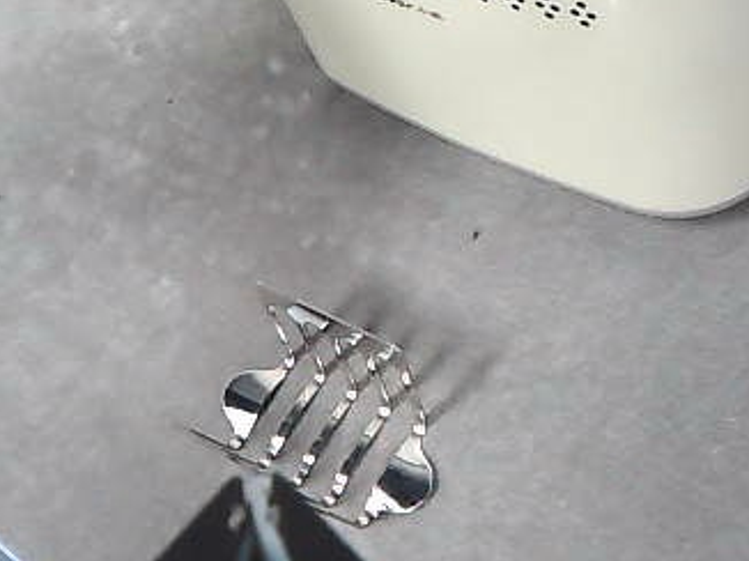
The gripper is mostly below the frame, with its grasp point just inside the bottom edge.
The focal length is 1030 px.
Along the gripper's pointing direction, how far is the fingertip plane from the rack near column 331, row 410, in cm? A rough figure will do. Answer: 32 cm.
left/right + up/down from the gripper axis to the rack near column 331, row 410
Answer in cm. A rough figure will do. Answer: 3 cm to the right; 15 cm down.
